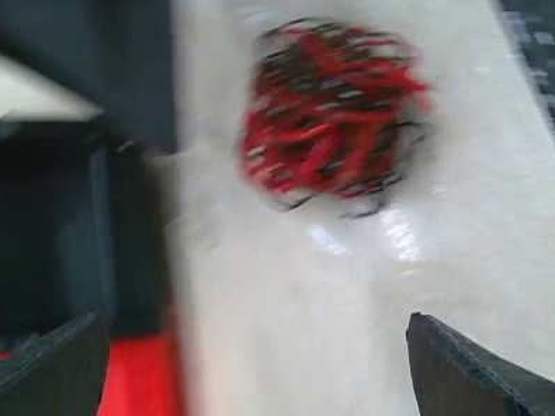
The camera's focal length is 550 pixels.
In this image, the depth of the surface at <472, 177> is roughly 25.6 cm.
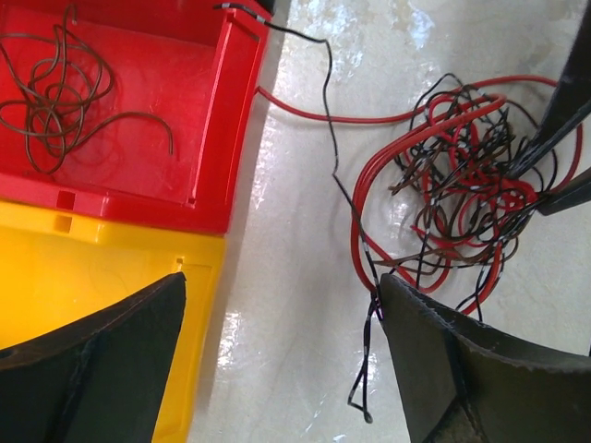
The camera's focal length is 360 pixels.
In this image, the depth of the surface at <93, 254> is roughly 22.0 cm.
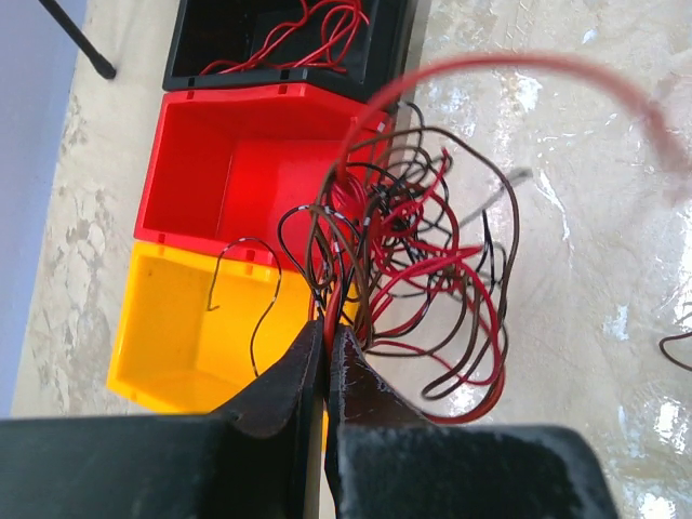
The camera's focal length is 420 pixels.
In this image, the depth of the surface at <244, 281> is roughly 37.3 cm.
